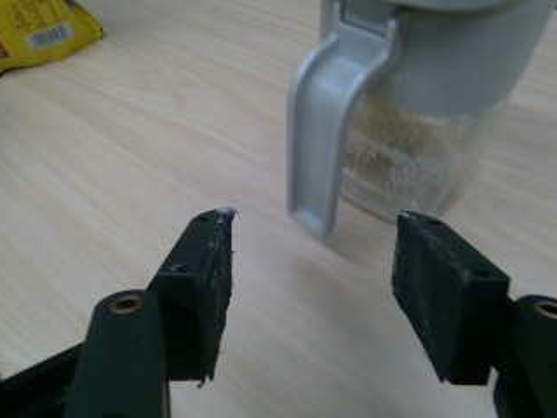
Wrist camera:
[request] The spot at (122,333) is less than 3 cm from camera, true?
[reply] no
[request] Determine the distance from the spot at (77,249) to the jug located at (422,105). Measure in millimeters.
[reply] 170 mm
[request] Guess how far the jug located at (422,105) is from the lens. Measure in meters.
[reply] 0.126 m
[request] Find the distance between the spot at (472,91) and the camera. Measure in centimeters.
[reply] 12.1 cm
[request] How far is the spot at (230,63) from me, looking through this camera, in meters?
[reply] 0.281 m
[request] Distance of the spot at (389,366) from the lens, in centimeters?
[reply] 14.4 cm
